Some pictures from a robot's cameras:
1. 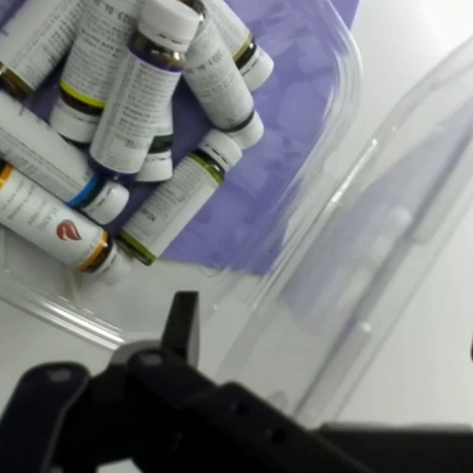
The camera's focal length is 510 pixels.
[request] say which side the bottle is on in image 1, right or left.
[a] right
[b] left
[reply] b
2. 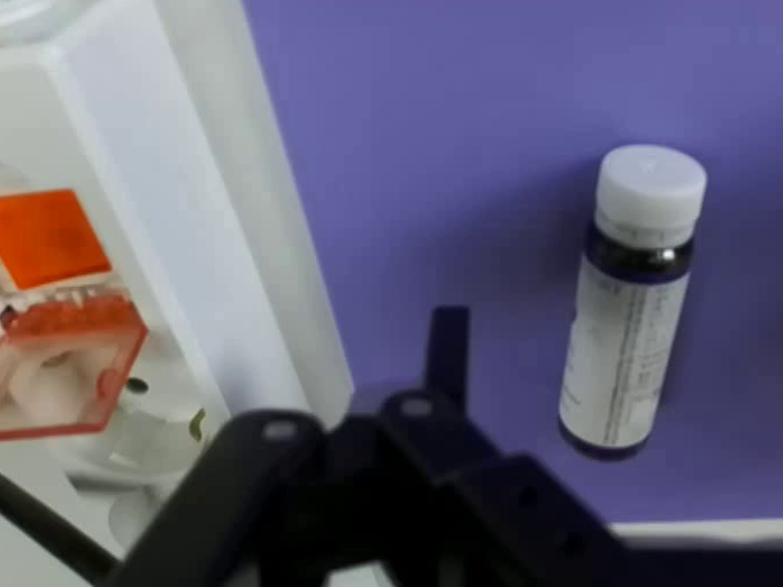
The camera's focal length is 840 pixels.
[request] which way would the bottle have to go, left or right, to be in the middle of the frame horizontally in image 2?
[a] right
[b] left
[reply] b
